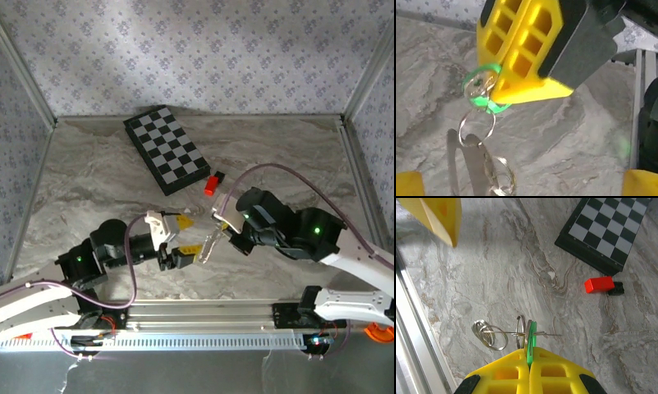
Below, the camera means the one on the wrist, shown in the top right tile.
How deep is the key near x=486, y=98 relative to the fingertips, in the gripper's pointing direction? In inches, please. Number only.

2.6

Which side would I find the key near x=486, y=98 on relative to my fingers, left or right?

left

